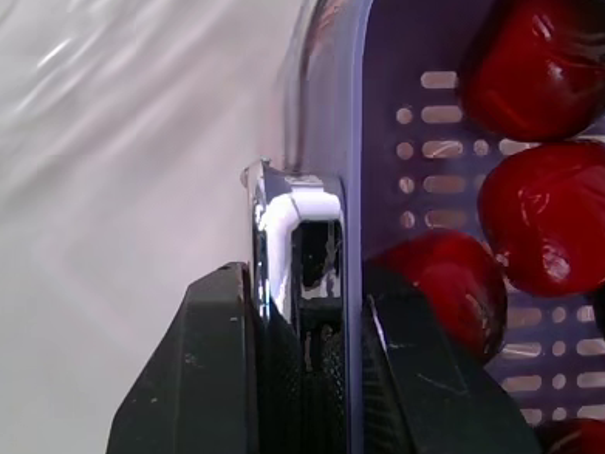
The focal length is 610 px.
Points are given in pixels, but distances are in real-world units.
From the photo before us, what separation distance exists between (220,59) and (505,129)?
0.074 m

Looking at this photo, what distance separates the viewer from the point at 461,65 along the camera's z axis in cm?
13.6

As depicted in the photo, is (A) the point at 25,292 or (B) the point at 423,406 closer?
(B) the point at 423,406

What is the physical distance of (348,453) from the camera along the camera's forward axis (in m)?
0.071

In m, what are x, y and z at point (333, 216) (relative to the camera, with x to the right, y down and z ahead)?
(0.004, -0.001, 0.074)

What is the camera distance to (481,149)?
0.141 meters

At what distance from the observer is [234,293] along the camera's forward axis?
0.078m

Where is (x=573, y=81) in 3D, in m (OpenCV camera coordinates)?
(0.053, -0.029, 0.124)

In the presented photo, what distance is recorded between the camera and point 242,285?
0.080 m

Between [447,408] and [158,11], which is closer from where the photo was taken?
[447,408]

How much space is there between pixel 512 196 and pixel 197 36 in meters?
0.088

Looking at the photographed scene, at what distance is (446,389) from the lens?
6.5 cm

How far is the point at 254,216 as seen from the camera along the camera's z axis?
2.98 inches

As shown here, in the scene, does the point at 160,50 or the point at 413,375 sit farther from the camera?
the point at 160,50

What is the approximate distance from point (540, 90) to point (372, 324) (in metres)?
0.077

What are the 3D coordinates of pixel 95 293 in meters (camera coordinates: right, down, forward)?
(-0.055, 0.018, 0.157)

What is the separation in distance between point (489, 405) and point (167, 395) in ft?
0.110

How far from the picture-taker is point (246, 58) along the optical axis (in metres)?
0.162

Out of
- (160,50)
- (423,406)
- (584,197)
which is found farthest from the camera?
(160,50)

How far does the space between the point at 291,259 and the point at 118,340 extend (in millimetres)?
101

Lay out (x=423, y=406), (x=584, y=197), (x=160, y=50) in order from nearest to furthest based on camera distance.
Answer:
(x=423, y=406), (x=584, y=197), (x=160, y=50)

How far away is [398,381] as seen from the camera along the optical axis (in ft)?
0.214

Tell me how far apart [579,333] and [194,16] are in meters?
0.124
